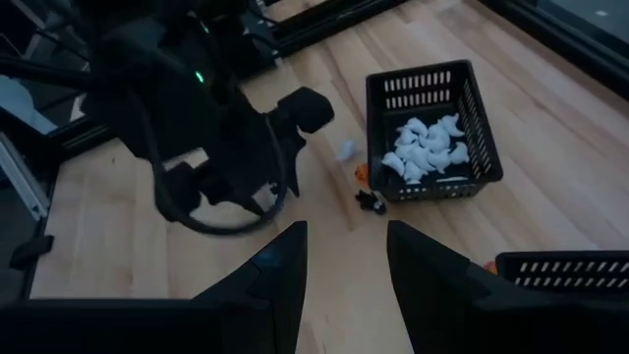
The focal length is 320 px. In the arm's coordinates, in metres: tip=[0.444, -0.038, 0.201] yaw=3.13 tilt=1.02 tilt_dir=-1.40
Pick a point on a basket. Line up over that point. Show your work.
Basket: pixel (427, 92)
Going straight down, the gripper lands at: (395, 340)
Gap right in the picture: about 0.075 m
Gap up in the picture: about 0.255 m
Picture right, in the arm's axes = (cos(yaw), sin(yaw)) = (cos(3.13), sin(3.13)) = (-1.000, 0.012)
Picture up, in the arm's axes = (-sin(yaw), cos(yaw)) = (-0.012, -1.000)
Move = gap right * picture right + gap up * picture up = 0.075 * (-1.000, 0.012) + 0.255 * (-0.012, -1.000) = (-0.078, -0.254) m
Goal = tip + move = (0.444, -0.038) + (-0.078, -0.254) = (0.366, -0.292) m
Length of the move = sqrt((-0.078)^2 + (-0.254)^2) = 0.266 m
Lined up already (within 0.02 m)? 0.266 >= 0.02, so no
